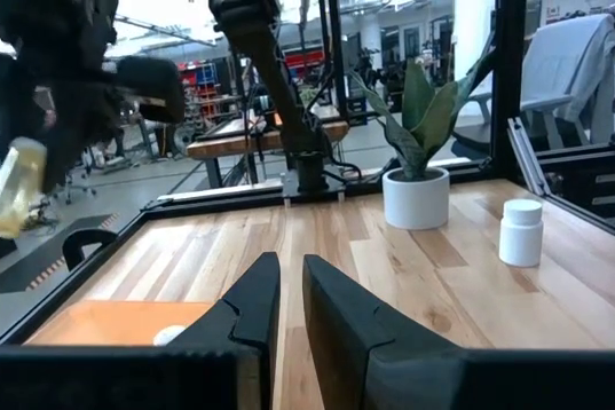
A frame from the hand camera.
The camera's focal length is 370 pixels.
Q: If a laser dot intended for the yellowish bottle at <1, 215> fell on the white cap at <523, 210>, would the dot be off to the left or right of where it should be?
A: right
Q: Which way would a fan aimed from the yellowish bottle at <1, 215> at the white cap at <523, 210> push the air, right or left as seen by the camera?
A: right
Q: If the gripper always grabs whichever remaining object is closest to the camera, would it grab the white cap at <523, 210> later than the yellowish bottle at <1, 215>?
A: yes
